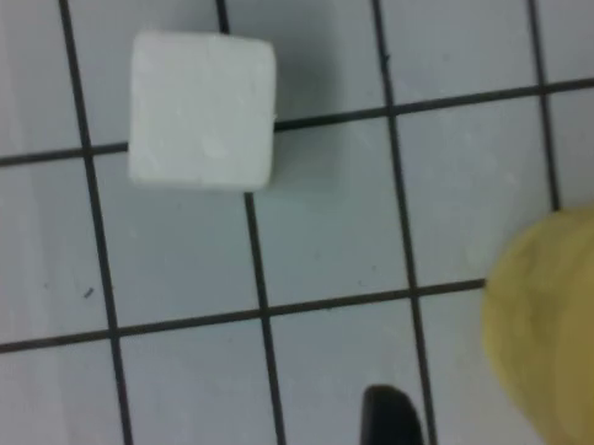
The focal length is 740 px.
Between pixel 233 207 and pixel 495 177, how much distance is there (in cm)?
7.3

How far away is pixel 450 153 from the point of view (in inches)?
8.28

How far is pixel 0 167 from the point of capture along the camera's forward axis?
0.655 ft

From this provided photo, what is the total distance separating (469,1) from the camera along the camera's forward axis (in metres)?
0.208

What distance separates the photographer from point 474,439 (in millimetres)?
218

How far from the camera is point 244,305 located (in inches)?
8.35

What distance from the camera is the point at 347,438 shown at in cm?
21.7

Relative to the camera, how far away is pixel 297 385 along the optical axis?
212mm

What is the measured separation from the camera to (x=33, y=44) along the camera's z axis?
0.200m

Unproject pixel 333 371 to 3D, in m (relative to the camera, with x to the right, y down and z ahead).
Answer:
(0.010, 0.042, 0.211)

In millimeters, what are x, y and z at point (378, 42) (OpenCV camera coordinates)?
(23, -51, 212)

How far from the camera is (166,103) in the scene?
17.7 centimetres

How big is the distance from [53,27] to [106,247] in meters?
0.062

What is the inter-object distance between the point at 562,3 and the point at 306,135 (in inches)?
3.07

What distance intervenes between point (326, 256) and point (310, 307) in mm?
17

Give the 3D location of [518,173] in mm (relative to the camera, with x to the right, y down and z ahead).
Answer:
(62, -14, 213)

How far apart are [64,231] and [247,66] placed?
0.069 metres
